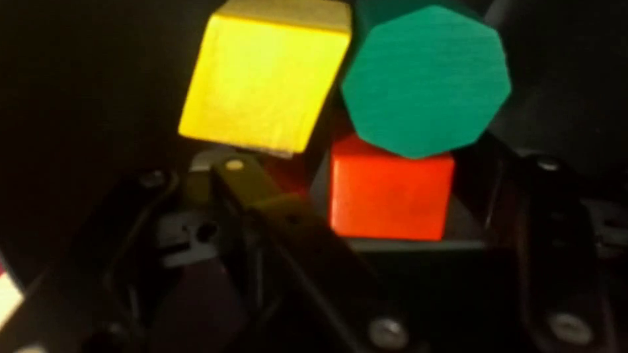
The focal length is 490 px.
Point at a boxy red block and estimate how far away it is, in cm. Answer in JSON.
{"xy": [391, 188], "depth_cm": 13.6}
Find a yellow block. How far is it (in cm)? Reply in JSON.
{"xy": [275, 41], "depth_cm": 11.7}
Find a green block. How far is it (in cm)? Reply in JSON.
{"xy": [426, 82], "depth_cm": 11.9}
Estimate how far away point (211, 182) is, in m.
0.124
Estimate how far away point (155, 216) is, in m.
0.108
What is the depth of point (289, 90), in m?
0.123
